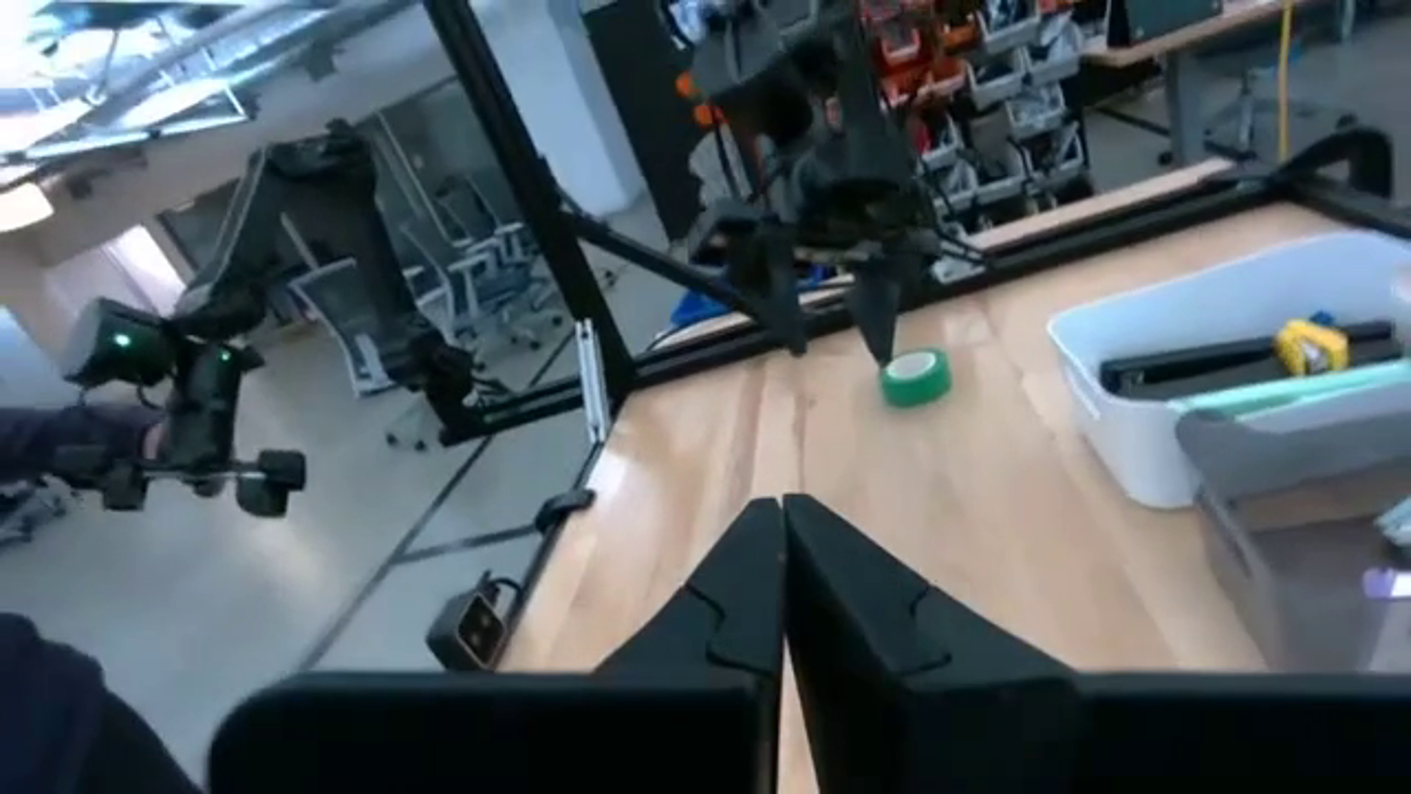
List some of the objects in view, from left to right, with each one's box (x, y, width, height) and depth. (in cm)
office chair: [403, 187, 161, 164], 455.4 cm
black power adapter: [426, 571, 94, 102], 50.9 cm
wooden desk: [505, 205, 833, 465], 48.8 cm
gray storage bin: [966, 49, 61, 61], 212.6 cm
gray storage bin: [977, 0, 64, 55], 207.2 cm
gray storage bin: [977, 148, 50, 59], 223.4 cm
gray storage bin: [1025, 121, 62, 69], 221.5 cm
gray storage bin: [1027, 13, 58, 73], 207.1 cm
white plastic bin: [1047, 232, 364, 277], 45.2 cm
wooden desk: [1083, 0, 273, 165], 236.0 cm
gray storage bin: [1177, 408, 234, 265], 36.8 cm
office chair: [1204, 22, 154, 139], 305.4 cm
yellow tape measure: [1274, 320, 75, 57], 41.8 cm

